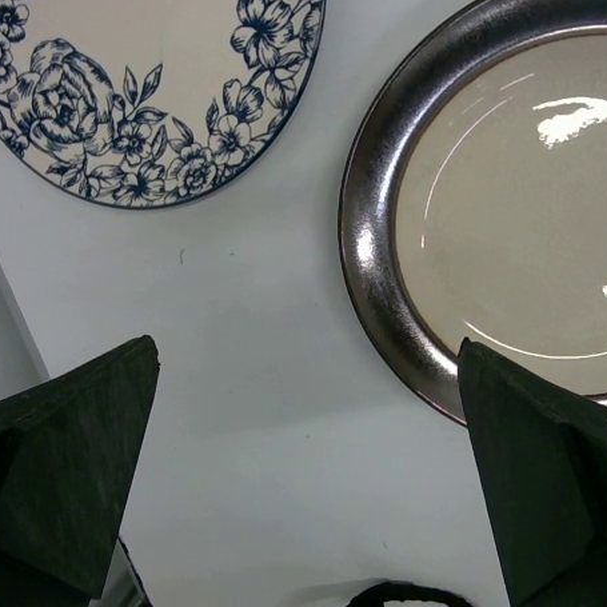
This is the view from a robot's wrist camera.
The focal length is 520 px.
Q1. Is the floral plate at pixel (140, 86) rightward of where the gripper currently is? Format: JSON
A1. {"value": false}

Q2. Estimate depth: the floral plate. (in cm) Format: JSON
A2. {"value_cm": 28.6}

